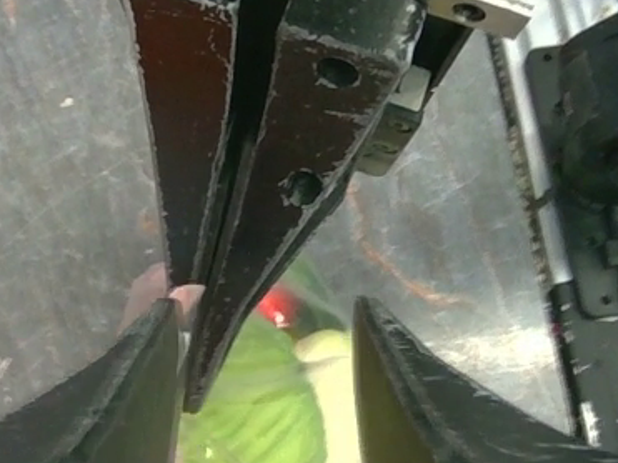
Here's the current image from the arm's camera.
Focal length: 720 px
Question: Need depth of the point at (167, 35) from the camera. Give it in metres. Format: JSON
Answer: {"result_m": 0.12}

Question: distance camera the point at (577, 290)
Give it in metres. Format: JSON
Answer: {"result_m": 0.48}

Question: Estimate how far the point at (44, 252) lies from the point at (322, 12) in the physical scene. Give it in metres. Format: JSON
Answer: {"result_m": 0.45}

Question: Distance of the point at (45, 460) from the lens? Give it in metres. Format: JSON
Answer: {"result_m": 0.07}

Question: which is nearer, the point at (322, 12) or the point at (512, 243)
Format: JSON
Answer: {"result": "point at (322, 12)"}

